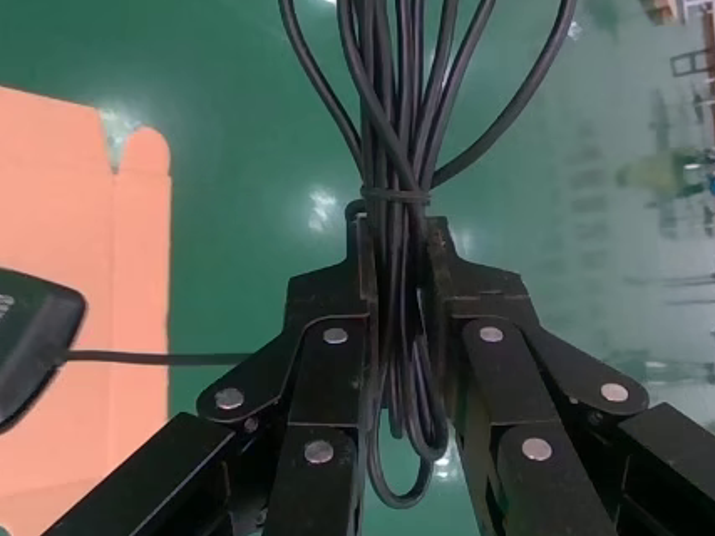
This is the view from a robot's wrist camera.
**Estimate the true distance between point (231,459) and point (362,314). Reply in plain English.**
Around 35 mm.

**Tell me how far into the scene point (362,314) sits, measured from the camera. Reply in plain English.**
About 122 mm.

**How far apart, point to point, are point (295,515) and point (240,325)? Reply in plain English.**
Straight line: 694 mm.

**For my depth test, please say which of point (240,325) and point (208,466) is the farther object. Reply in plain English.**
Point (240,325) sits farther back.

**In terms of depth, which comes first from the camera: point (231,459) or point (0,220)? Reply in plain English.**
Closer: point (231,459)

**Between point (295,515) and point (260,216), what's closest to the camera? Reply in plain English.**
Closer: point (295,515)

